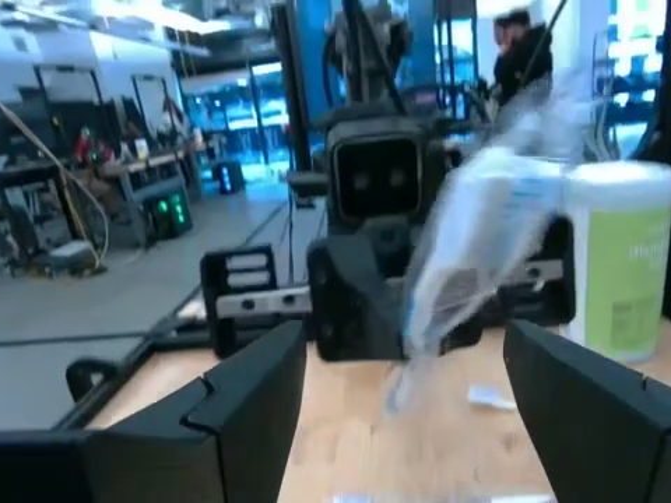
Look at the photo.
Q1. At what distance from the camera does the spot at [291, 87] appear?
A1. 1.09 m

Q2. Taking 0.06 m as the threshold, is the spot at [428, 345] beyond it from the camera? Reply YES or NO.
A2. YES

Q3. Quick one: depth of the spot at [30, 133]?
A3. 4.06 m

Q4. distance camera the spot at [269, 210]
A4. 5.28 m

Q5. The spot at [427, 351] is how far from the camera?
A5. 0.14 m

Q6. The spot at [186, 158] to the spot at [269, 210], how far?
A6. 1.16 m

Q7. Which of the spot at [73, 112] and the spot at [186, 158] is at the front, depth-wise?
A7. The spot at [73, 112]

Q8. Distance, the spot at [291, 87] to the spot at [428, 345]?
A8. 1.05 m

